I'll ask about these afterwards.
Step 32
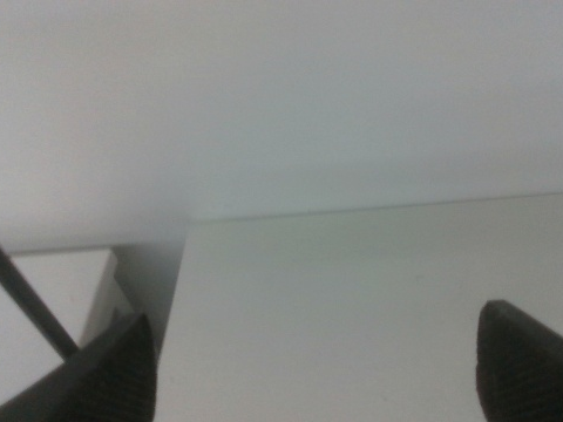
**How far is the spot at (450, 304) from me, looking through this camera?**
57.1 cm

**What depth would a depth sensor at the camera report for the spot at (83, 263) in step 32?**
70.2 cm

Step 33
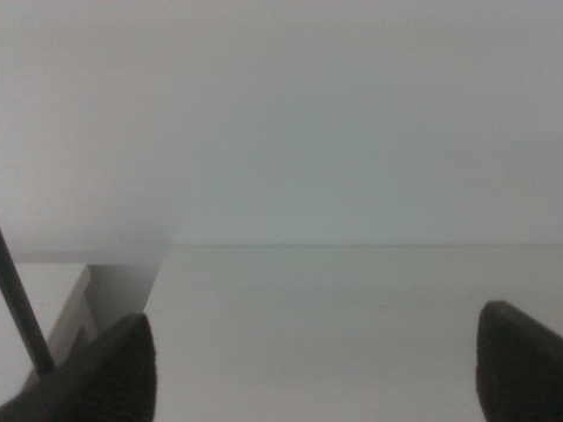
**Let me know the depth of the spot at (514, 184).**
66.6 cm

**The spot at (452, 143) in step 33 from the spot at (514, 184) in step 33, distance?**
10.4 cm

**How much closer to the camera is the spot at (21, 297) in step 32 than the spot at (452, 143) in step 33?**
16.2 cm

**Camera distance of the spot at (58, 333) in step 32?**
53.2 cm

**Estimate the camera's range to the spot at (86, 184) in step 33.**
69.5 cm

